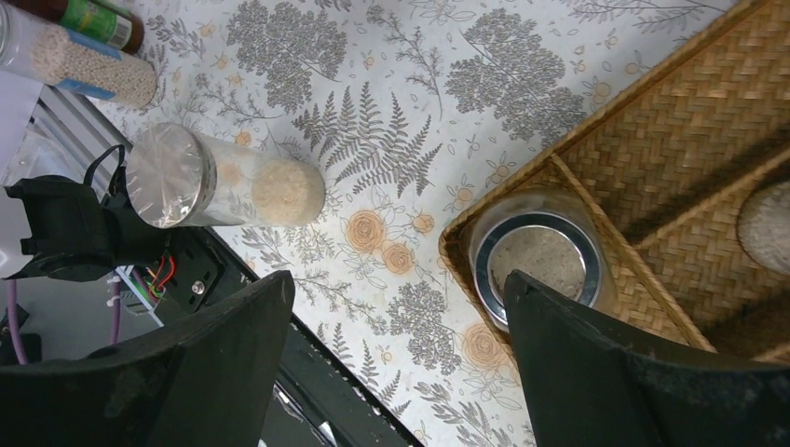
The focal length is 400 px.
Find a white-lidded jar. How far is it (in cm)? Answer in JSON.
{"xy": [204, 182], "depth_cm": 25.2}
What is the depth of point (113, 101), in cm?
45.7
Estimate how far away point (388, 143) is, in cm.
36.8
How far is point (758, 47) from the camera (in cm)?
27.2
